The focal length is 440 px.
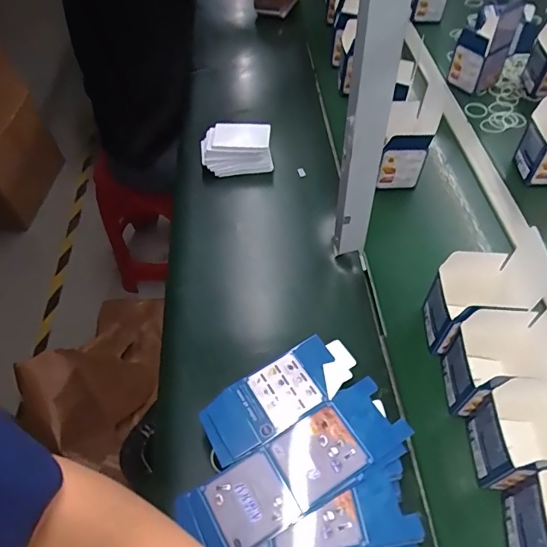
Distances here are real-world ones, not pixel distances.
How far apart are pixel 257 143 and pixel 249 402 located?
48.6 cm

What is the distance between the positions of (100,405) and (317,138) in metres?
0.913

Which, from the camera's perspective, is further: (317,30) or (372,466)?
(317,30)

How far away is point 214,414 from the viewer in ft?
1.682

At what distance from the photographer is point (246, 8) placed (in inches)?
43.44

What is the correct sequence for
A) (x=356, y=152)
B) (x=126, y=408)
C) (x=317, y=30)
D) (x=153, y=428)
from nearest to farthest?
(x=356, y=152) < (x=153, y=428) < (x=317, y=30) < (x=126, y=408)

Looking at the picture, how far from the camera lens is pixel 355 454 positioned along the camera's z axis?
47.0 cm

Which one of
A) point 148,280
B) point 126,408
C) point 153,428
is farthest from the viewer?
point 148,280

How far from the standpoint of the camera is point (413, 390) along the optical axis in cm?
63.1

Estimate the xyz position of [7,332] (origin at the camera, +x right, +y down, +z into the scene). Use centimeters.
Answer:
(-83.4, 18.6, 138.1)

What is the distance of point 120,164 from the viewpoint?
107.2 cm

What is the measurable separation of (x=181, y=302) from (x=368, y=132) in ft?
1.338

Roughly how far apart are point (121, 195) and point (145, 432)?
29.62 inches

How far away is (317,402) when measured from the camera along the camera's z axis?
0.509m

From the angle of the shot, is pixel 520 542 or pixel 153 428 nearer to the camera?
pixel 520 542

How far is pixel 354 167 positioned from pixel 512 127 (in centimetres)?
50.0

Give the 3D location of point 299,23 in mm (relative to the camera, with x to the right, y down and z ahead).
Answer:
(63, -614, 1080)

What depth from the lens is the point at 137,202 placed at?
1.295 meters

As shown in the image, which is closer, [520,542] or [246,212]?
[520,542]

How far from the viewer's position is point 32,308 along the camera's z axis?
142.2 cm

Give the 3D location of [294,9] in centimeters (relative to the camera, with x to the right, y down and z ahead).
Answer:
(5.4, -67.1, 111.7)

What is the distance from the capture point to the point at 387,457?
467 mm

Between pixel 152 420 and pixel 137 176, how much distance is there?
64.9 cm
